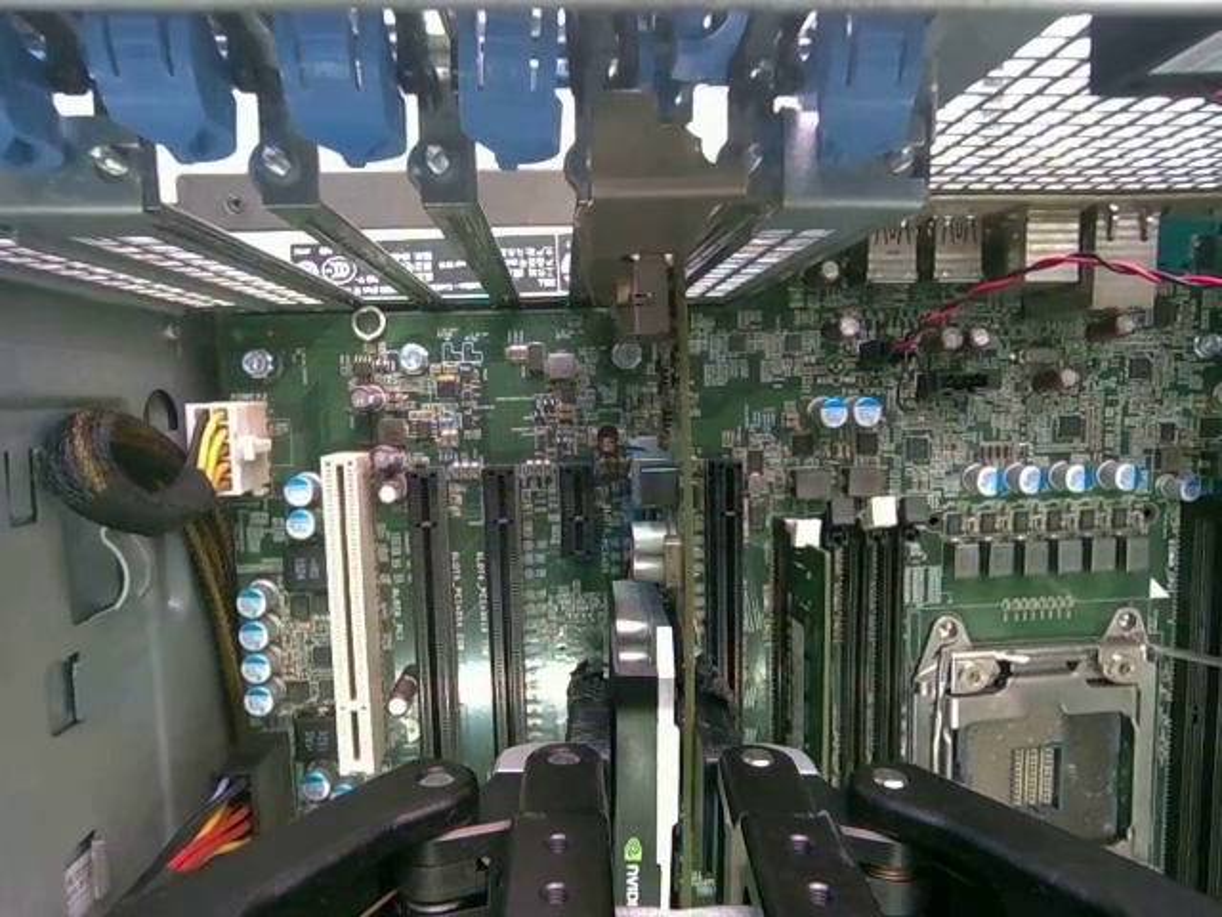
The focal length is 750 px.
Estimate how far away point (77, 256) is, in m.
0.118
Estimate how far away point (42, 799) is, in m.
0.142
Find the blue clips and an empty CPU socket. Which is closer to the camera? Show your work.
Blue clips: pixel (327, 79), depth ≈ 8.1 cm
Empty CPU socket: pixel (1041, 734), depth ≈ 22.3 cm
Depths: 8.1 < 22.3
Closer: blue clips
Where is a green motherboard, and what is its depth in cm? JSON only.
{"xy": [480, 423], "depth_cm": 20.7}
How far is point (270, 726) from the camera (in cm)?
20.7
